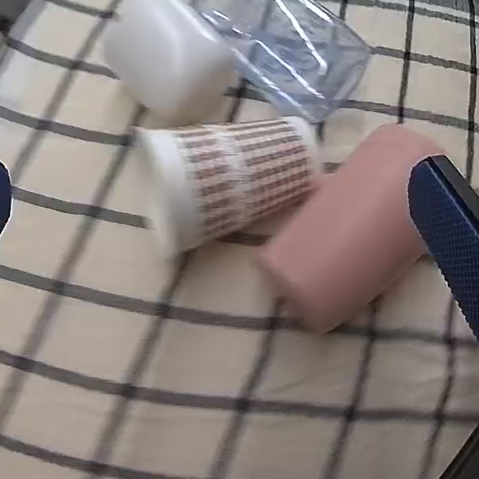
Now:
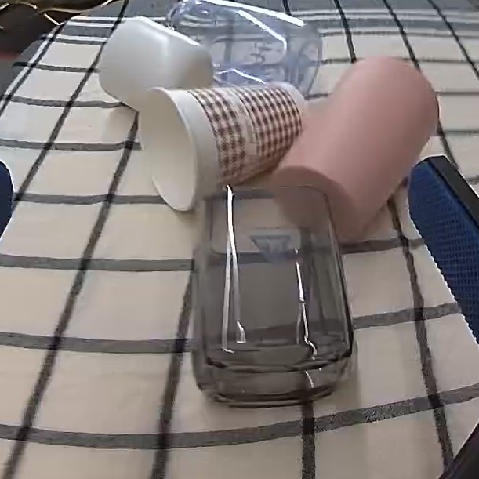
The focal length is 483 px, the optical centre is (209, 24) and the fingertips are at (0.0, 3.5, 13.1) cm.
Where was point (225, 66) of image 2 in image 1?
[258, 34]
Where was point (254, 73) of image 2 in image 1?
[288, 55]
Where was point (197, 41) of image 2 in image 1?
[221, 27]
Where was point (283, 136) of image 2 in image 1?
[285, 190]
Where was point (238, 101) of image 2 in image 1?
[237, 151]
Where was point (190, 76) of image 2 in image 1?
[201, 87]
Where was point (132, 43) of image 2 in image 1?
[141, 35]
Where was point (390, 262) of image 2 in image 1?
[349, 354]
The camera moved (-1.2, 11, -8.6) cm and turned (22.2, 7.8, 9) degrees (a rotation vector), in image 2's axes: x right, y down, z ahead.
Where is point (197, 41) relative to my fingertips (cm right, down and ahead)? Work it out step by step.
Same point in image 1: (221, 27)
Lens distortion: small
Without the rotation = (221, 27) rotated by (-22.2, -7.8, -9) degrees = (169, 228)
Disparity in y = 228 − 41 = 187 px
Pixels from centre = 228 − 24 = 204 px
Depth = (focal length × move down − pixels from centre × move ahead) / disparity = (483 × 11 − 204 × (-8.6)) / 187 = (5313 − (-1754.4)) / 187 = 7067.4 / 187 = 37.8 cm
Right of the camera = (x − centre x) × depth / focal length = (197 − 209) × 37.8 / 483 = -0.9 cm
Down from the camera = (y − centre y) × depth / focal length = (41 − 24) × 37.8 / 483 = 1.3 cm
From the fingertips = (right, down, depth) − fingertips = (-0.9, 1.3, 37.8) − (0.0, 3.5, 13.1) = (-0.9, -2.2, 24.7) cm
Between the fingers? no
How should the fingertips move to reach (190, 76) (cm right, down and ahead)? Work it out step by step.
Same point in image 1: (201, 87)
Lens distortion: small
Without the rotation = (201, 87) rotated by (-22.2, -7.8, -9) degrees = (156, 306)
Disparity in y = 306 − 76 = 230 px
Pixels from centre = 306 − 24 = 282 px
Depth = (focal length × move down − pixels from centre × move ahead) / disparity = (483 × 11 − 282 × (-8.6)) / 230 = (5313 − (-2425.2)) / 230 = 7738.2 / 230 = 33.6 cm
Right of the camera = (x − centre x) × depth / focal length = (190 − 209) × 33.6 / 483 = -1.3 cm
Down from the camera = (y − centre y) × depth / focal length = (76 − 24) × 33.6 / 483 = 3.6 cm
From the fingertips = (right, down, depth) − fingertips = (-1.3, 3.6, 33.6) − (0.0, 3.5, 13.1) = (-1.3, 0.1, 20.5) cm
Between the fingers? no
